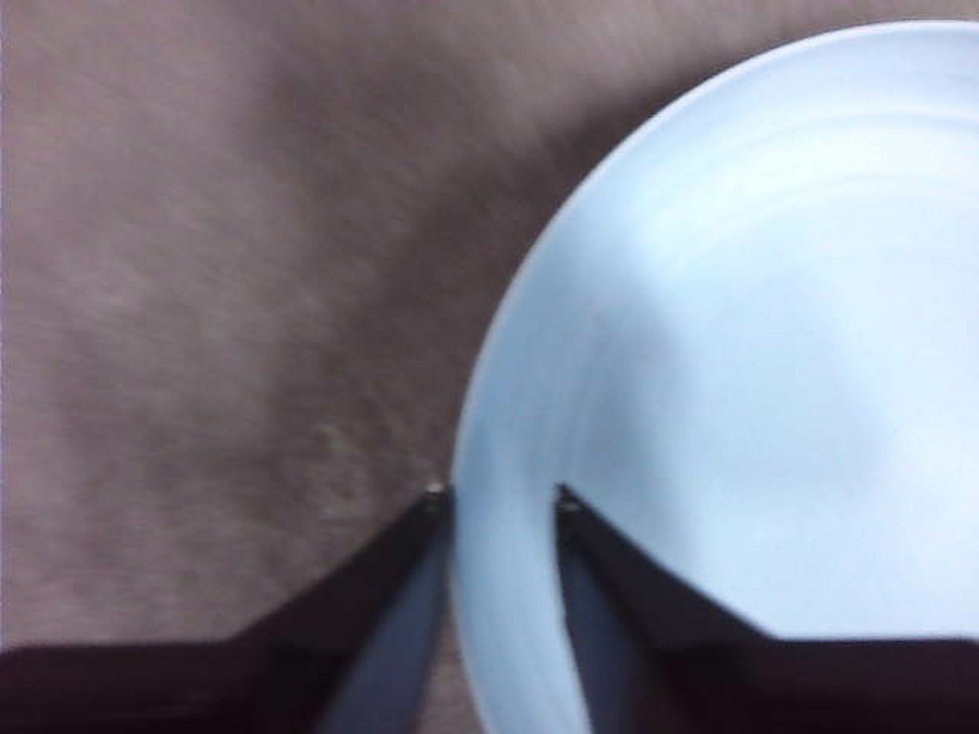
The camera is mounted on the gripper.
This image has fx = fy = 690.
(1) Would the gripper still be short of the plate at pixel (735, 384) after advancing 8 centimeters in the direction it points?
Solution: Nope
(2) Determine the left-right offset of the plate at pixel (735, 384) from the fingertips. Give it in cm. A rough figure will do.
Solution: Maybe 6 centimeters to the right.
